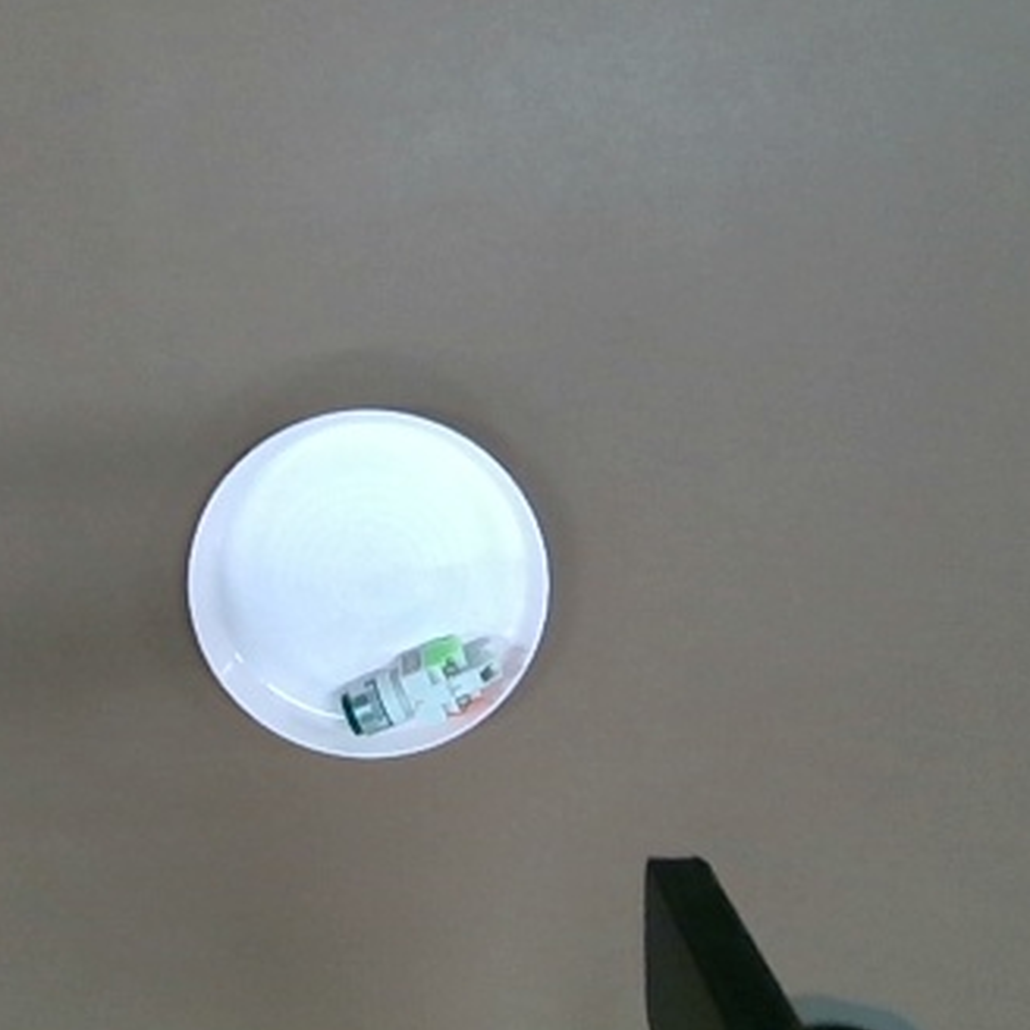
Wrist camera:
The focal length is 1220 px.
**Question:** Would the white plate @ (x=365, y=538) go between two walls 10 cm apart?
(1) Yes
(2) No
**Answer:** 2

